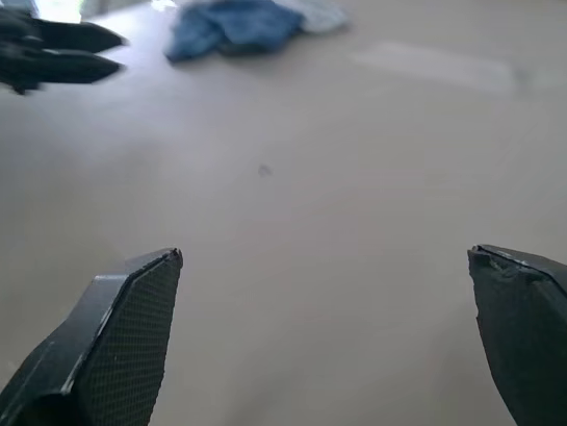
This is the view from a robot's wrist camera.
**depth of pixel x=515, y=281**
About 7.7 cm.

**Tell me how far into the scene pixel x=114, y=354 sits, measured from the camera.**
About 6.4 cm.

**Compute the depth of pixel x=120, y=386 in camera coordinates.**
About 6.5 cm.

